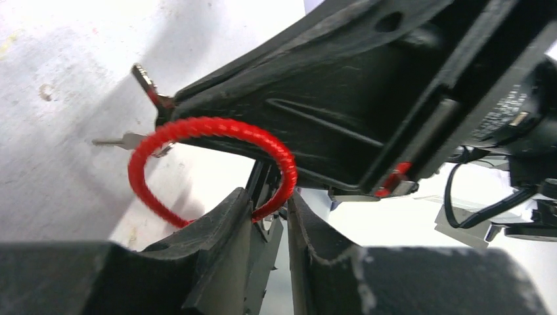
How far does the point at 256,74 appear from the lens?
0.095 m

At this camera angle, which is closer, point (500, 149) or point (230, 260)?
point (230, 260)

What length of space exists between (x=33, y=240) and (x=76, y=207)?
1.9 centimetres

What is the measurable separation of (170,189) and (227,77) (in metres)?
0.100

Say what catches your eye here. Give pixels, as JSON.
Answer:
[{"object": "spare key", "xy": [121, 140]}]

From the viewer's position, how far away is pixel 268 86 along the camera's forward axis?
9.7cm

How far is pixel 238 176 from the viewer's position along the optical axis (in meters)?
0.265

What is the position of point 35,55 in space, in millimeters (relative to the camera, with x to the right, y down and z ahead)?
(-88, -39, 103)

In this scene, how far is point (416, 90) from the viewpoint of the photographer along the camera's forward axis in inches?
3.88

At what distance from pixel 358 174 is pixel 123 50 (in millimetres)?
127

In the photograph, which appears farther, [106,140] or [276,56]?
[106,140]

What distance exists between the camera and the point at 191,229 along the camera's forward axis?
0.089m

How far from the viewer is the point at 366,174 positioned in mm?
118

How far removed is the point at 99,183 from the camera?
0.130 meters

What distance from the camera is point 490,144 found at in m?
0.142

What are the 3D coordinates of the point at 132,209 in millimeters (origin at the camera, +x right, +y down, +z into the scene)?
(-77, 25, 150)

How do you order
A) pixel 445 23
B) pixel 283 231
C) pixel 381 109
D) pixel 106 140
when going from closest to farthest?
pixel 445 23, pixel 381 109, pixel 106 140, pixel 283 231
